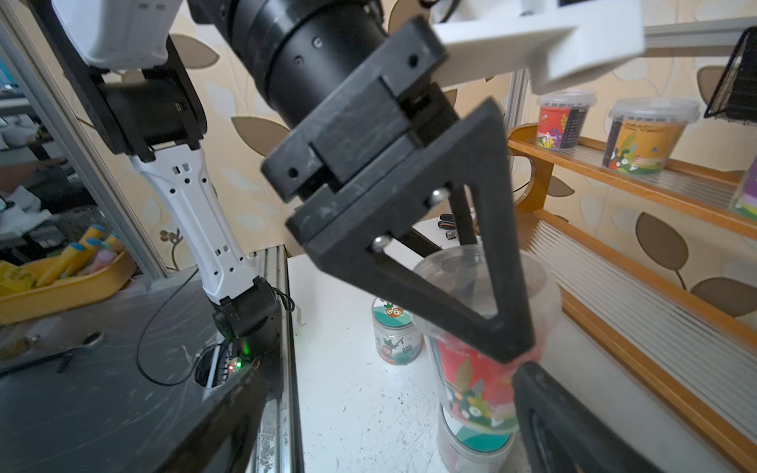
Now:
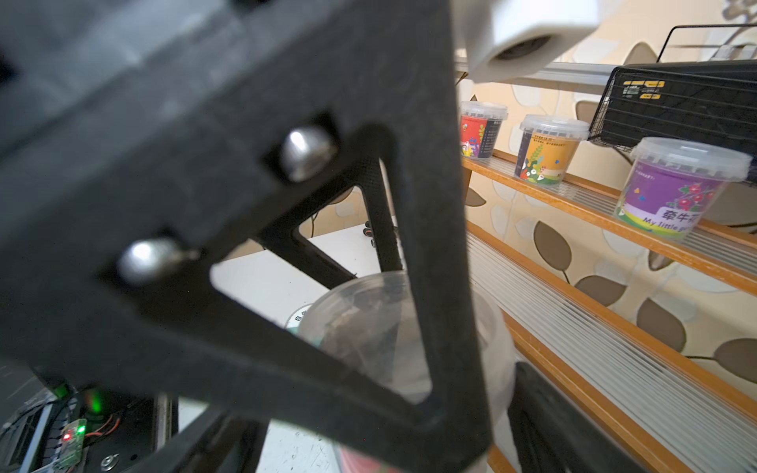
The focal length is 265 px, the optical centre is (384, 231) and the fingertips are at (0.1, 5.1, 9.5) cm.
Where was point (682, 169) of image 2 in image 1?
out of view
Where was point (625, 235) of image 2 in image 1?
[740, 231]
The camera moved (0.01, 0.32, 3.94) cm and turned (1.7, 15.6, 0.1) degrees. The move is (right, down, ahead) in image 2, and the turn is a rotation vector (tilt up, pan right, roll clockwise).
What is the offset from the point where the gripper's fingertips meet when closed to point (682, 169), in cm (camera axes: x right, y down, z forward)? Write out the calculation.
Match in image 1: out of view, so can't triangulate
Depth by eye ≈ 20.3 cm
Right of the camera ≈ 22.9 cm
Down from the camera ≈ -4.4 cm
From the fingertips = (right, down, depth) − fingertips = (22.9, -4.4, 20.3) − (0.1, 5.1, 9.5) = (22.8, -9.5, 10.8) cm
Would the fingertips close on that exact spot? no
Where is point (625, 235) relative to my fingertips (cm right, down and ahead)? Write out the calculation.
Match in image 1: (740, 231)
Lens distortion: small
Corrected for the turn = (740, 231) rotated by (-1.7, -15.6, -0.1) degrees = (589, 238)
Parallax in x = 589 − 625 = -36 px
Pixels from centre = 589 − 384 = 205 px
Depth = (focal length × move right − pixels from centre × move ahead) / parallax = (265 × 0.01 − 205 × 3.94) / (-36) = (2.65 − 807.7) / (-36) = -805.05 / (-36) = 22.4 cm
Right of the camera = (x − centre x) × depth / focal length = (625 − 384) × 22.4 / 265 = 20.4 cm
Down from the camera = (y − centre y) × depth / focal length = (235 − 231) × 22.4 / 265 = 0.3 cm
From the fingertips = (right, down, depth) − fingertips = (20.4, 0.3, 22.4) − (0.1, 5.1, 9.5) = (20.3, -4.8, 12.9) cm
Would the fingertips close on that exact spot? no
